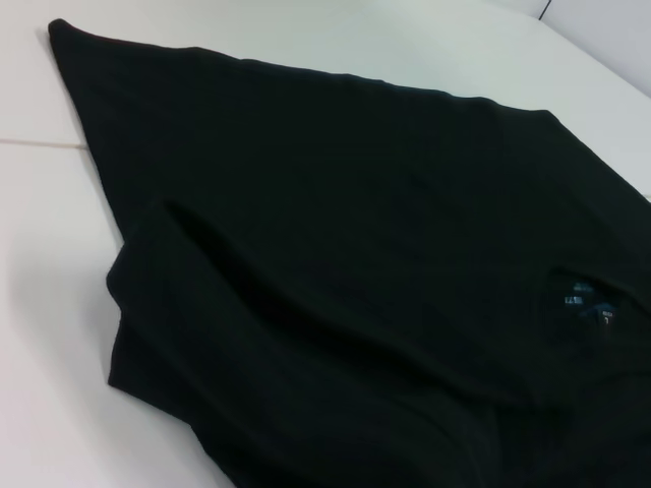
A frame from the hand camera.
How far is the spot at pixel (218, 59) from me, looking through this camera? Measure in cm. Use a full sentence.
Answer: The spot at pixel (218, 59) has a depth from the camera of 47.5 cm.
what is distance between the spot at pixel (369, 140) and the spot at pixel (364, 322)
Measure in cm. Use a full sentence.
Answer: From the spot at pixel (369, 140) to the spot at pixel (364, 322) it is 20.4 cm.
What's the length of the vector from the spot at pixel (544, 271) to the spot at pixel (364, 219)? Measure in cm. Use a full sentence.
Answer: The actual distance between the spot at pixel (544, 271) and the spot at pixel (364, 219) is close to 13.2 cm.
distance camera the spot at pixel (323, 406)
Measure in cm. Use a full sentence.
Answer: The distance from the camera to the spot at pixel (323, 406) is 24.3 cm.
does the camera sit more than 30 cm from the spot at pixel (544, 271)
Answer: Yep
